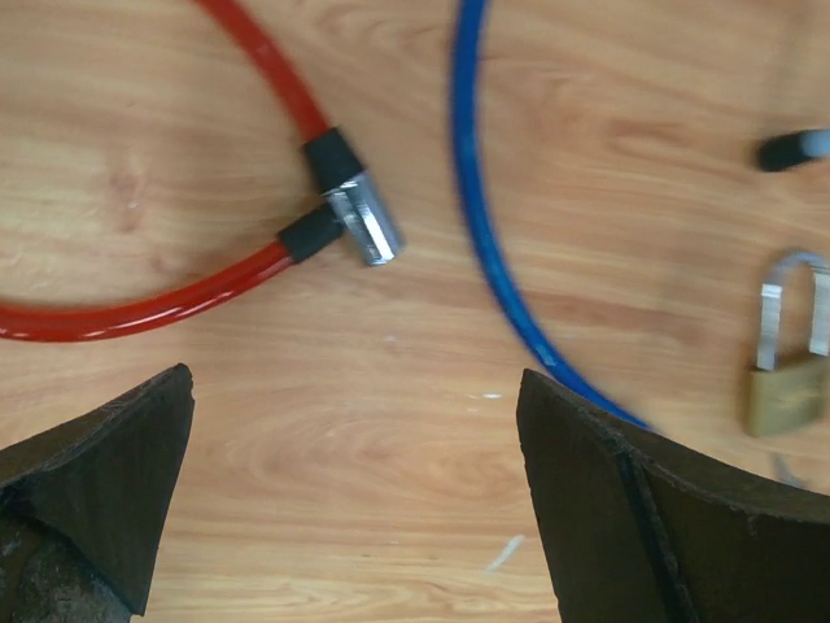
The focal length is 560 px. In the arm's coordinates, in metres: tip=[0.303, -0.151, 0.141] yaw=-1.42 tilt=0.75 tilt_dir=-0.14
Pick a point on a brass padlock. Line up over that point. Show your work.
Brass padlock: at (790, 386)
Where the gripper would land: (286, 305)
Error right in the image ≈ 0.311 m
Error up in the image ≈ -0.055 m
Image right, in the arm's axes = (cos(yaw), sin(yaw)) = (cos(-1.42), sin(-1.42)) = (0.150, -0.989)
Image up, in the arm's axes = (-sin(yaw), cos(yaw)) = (0.989, 0.150)
Move = error right × image right + error up × image up = 0.311 × (0.150, -0.989) + (-0.055) × (0.989, 0.150) = (-0.008, -0.316) m
New position = tip + move = (0.303, -0.151) + (-0.008, -0.316) = (0.295, -0.467) m
Distance to move = √((-0.008)² + (-0.316)²) = 0.316 m
Lined up to begin with (within 0.02 m)? 0.316 ≥ 0.02, so no
